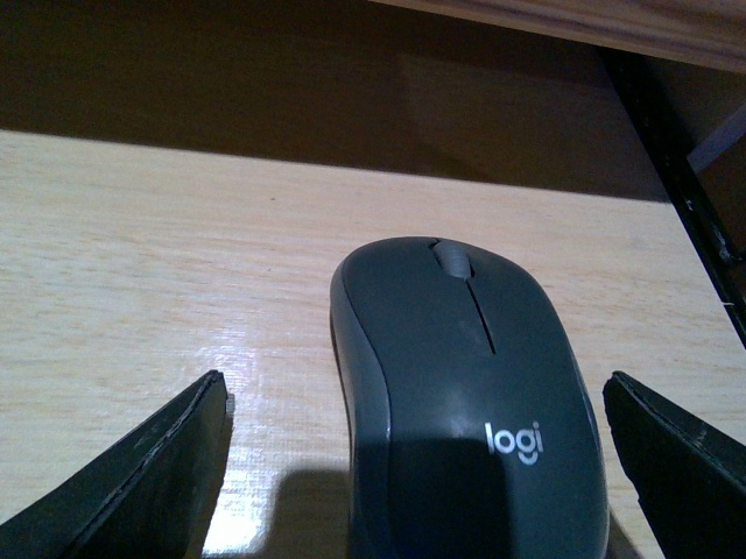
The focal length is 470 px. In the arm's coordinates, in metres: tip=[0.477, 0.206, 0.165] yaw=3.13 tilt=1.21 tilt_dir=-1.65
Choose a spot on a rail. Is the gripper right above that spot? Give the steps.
Rail: pixel (682, 188)
Spot straight below the gripper: (409, 389)
Gap right in the picture ~ 0.125 m
Gap up in the picture ~ 0.107 m
Picture right, in the arm's axes = (cos(yaw), sin(yaw)) = (cos(3.13), sin(3.13)) = (-1.000, 0.012)
Picture up, in the arm's axes = (-sin(yaw), cos(yaw)) = (-0.012, -1.000)
Move = gap right * picture right + gap up * picture up = 0.125 * (-1.000, 0.012) + 0.107 * (-0.012, -1.000) = (-0.126, -0.105) m
Target = tip + move = (0.477, 0.206) + (-0.126, -0.105) = (0.351, 0.101) m
Distance to move = sqrt((-0.126)**2 + (-0.105)**2) = 0.164 m
Lined up (within 0.02 m)? 0.164 >= 0.02, so no
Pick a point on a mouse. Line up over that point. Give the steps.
Mouse: pixel (466, 408)
Spot straight below the gripper: (409, 389)
Gap right in the picture ~ 0.009 m
Gap up in the picture ~ -0.008 m
Picture right, in the arm's axes = (cos(yaw), sin(yaw)) = (cos(3.13), sin(3.13)) = (-1.000, 0.012)
Picture up, in the arm's axes = (-sin(yaw), cos(yaw)) = (-0.012, -1.000)
Move = gap right * picture right + gap up * picture up = 0.009 * (-1.000, 0.012) + (-0.008) * (-0.012, -1.000) = (-0.009, 0.008) m
Target = tip + move = (0.477, 0.206) + (-0.009, 0.008) = (0.468, 0.214) m
Distance to move = sqrt((-0.009)**2 + 0.008**2) = 0.012 m
Lined up before moving (within 0.02 m)? 0.012 < 0.02, so yes
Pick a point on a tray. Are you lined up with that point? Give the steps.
Tray: pixel (141, 233)
Spot straight below the gripper: (409, 389)
Gap right in the picture ~ -0.075 m
Gap up in the picture ~ 0.051 m
Picture right, in the arm's axes = (cos(yaw), sin(yaw)) = (cos(3.13), sin(3.13)) = (-1.000, 0.012)
Picture up, in the arm's axes = (-sin(yaw), cos(yaw)) = (-0.012, -1.000)
Move = gap right * picture right + gap up * picture up = -0.075 * (-1.000, 0.012) + 0.051 * (-0.012, -1.000) = (0.074, -0.052) m
Target = tip + move = (0.477, 0.206) + (0.074, -0.052) = (0.551, 0.154) m
Distance to move = sqrt(0.074**2 + (-0.052)**2) = 0.090 m
Lined up (within 0.02 m)? 0.090 >= 0.02, so no
